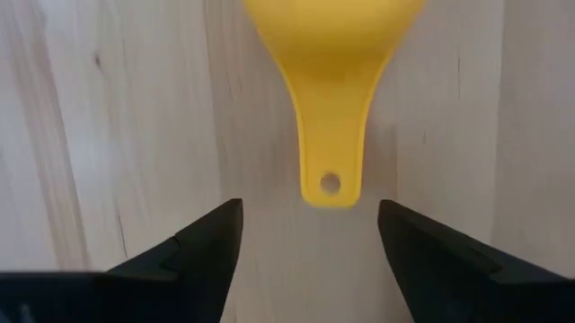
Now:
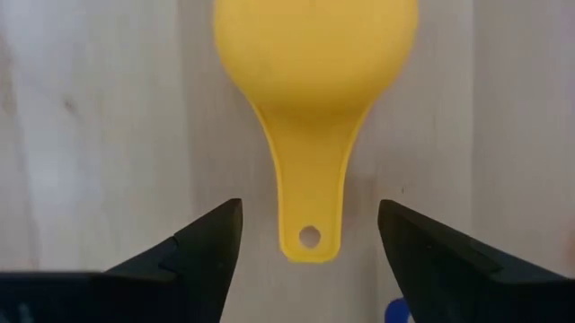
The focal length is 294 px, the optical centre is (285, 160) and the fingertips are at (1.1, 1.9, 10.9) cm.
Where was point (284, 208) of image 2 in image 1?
[306, 157]
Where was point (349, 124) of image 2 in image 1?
[370, 70]
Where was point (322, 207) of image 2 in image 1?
[342, 154]
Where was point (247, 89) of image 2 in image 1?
[267, 33]
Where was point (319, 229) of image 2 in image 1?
[340, 176]
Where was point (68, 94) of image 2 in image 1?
[98, 50]
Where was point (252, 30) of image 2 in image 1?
out of view
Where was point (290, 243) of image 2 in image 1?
[312, 189]
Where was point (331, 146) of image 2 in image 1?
[352, 94]
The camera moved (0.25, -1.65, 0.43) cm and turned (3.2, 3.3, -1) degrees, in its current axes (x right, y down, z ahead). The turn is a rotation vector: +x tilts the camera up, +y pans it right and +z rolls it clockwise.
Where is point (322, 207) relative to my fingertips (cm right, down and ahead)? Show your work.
Match in image 1: (342, 154)
Lens distortion: small
With the camera's turn undone = (342, 154) rotated by (-3.2, -3.3, 1) degrees = (325, 171)
Parallax in y = 171 - 207 = -36 px
Pixels from centre = 171 - 160 = 11 px
Depth = (focal length · move down - pixels from centre · move ahead) / parallax = (294 · (-1.65) - 11 · 0.43) / (-36) = (-485.1 - 4.73) / (-36) = -489.83 / (-36) = 13.6 cm
Right of the camera = (x - centre x) · depth / focal length = (322 - 285) · 13.6 / 294 = 1.7 cm
Down from the camera = (y - centre y) · depth / focal length = (207 - 160) · 13.6 / 294 = 2.2 cm
From the fingertips = (right, down, depth) - fingertips = (1.7, 2.2, 13.6) - (1.1, 1.9, 10.9) = (0.6, 0.3, 2.7) cm
Between the fingers? no
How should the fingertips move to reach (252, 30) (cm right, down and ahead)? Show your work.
Match in image 1: out of view, so can't triangulate
Depth ≈ 9.4 cm
Right of the camera = (x - centre x) · depth / focal length = (252 - 285) · 9.4 / 294 = -1.1 cm
Down from the camera = (y - centre y) · depth / focal length = (30 - 160) · 9.4 / 294 = -4.2 cm
From the fingertips = (right, down, depth) - fingertips = (-1.1, -4.2, 9.4) - (1.1, 1.9, 10.9) = (-2.2, -6.1, -1.5) cm
Between the fingers? no
